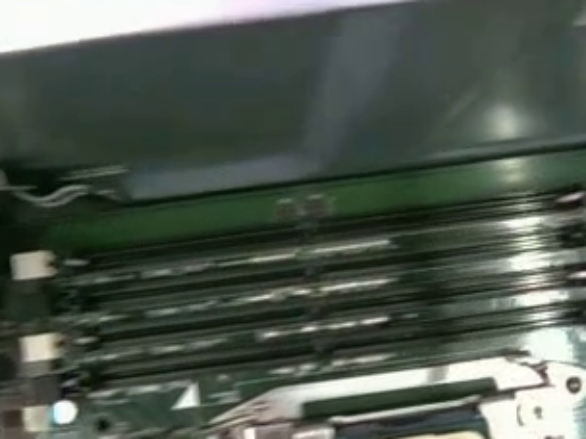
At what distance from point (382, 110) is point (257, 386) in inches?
3.39

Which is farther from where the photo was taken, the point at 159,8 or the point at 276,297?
the point at 276,297

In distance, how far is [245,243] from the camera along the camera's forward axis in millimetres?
204

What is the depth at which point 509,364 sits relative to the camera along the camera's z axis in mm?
203

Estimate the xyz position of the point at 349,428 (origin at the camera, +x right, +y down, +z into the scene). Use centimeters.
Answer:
(1.5, 5.4, 19.6)

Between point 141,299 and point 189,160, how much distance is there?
0.043 metres

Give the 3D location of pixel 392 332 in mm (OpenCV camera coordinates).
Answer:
(26, 30, 203)

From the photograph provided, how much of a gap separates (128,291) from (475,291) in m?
0.092

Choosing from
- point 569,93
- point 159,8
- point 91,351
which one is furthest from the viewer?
point 91,351

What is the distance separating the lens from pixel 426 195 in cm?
20.8

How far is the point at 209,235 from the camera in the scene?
20.3 cm

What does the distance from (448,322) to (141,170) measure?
89mm

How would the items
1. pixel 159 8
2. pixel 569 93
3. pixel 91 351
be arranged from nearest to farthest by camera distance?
pixel 159 8 → pixel 569 93 → pixel 91 351

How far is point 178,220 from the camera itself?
20.4 centimetres

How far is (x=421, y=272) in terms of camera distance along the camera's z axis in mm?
205

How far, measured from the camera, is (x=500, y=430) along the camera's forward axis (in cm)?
19.7

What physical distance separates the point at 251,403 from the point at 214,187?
0.058 meters

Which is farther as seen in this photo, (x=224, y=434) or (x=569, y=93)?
(x=224, y=434)

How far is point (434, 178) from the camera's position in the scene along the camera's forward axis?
0.209 meters

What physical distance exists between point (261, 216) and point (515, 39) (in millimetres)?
103

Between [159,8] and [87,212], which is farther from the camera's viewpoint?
[87,212]

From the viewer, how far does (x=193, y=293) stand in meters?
0.201

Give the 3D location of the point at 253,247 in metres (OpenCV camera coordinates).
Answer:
(-0.011, 0.008, 0.204)
